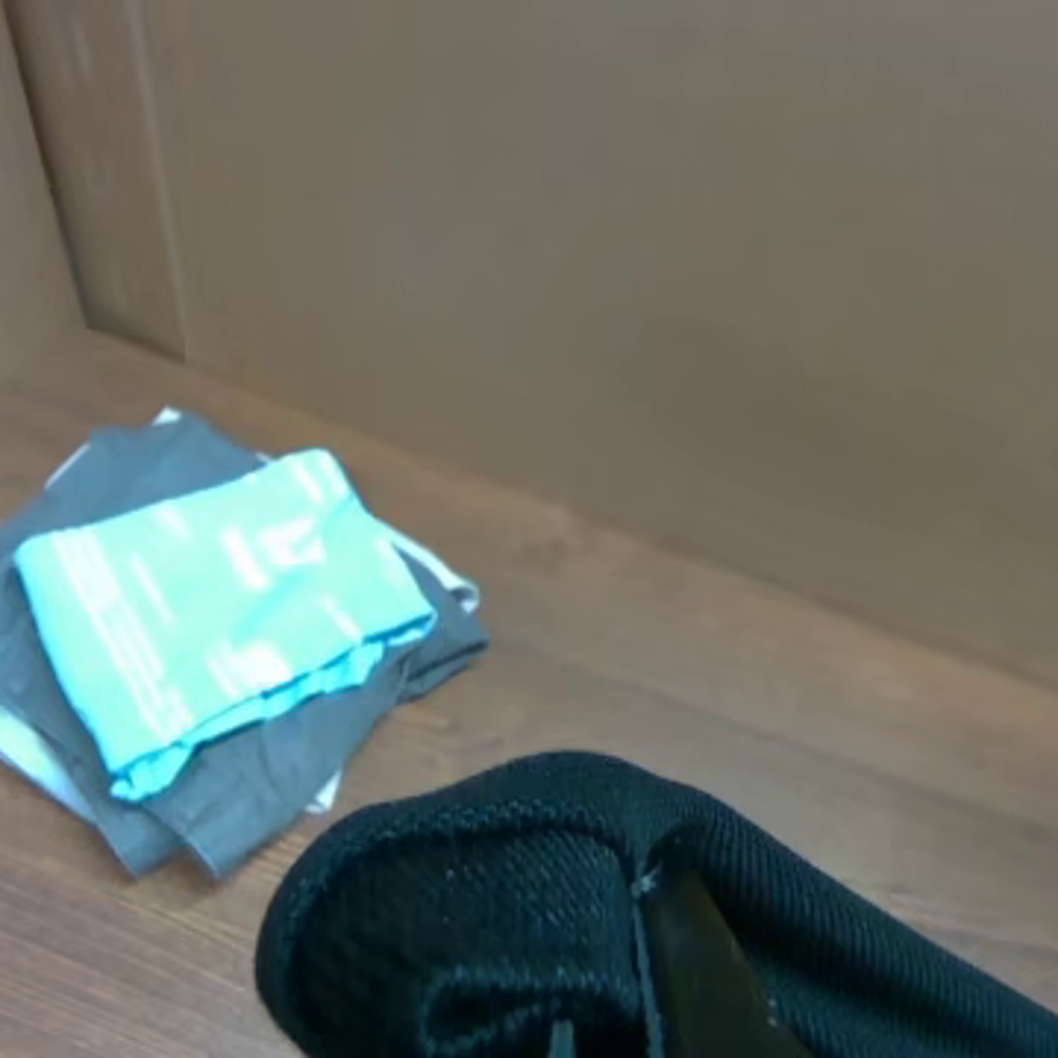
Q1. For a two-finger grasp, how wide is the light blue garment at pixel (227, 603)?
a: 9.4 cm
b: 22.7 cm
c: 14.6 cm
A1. b

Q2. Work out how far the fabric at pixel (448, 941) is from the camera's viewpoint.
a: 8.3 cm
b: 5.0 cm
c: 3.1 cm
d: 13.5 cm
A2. a

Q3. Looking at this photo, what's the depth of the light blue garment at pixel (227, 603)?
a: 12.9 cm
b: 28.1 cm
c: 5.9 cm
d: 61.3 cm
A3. d

